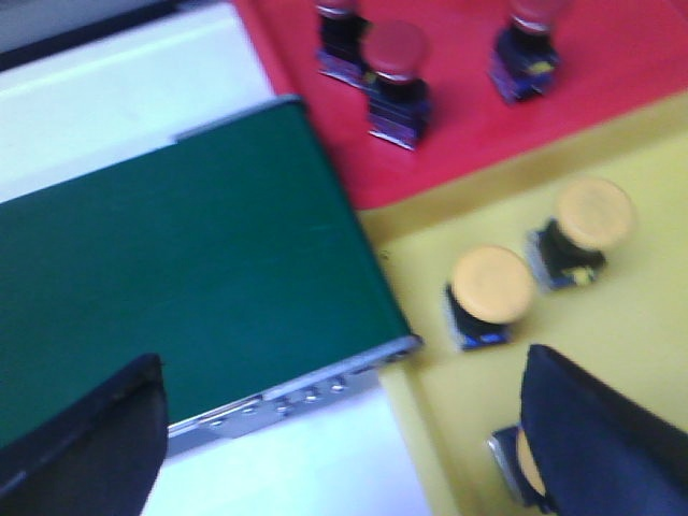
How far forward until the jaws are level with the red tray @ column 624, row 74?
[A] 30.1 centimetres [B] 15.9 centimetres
A
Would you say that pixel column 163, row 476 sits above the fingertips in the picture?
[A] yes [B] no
B
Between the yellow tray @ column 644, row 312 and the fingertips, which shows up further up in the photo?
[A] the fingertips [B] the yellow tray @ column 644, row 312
B
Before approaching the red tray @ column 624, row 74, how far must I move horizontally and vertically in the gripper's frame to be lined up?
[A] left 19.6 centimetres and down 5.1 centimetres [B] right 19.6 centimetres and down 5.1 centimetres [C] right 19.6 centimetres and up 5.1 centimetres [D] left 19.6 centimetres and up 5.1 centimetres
C
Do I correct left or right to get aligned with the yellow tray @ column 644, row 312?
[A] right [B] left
A
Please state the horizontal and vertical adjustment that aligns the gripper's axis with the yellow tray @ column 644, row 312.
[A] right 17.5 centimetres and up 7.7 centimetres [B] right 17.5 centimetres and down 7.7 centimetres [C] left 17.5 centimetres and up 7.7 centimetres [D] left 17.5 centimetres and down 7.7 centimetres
B
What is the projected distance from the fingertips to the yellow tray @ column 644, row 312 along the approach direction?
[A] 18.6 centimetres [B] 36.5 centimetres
A
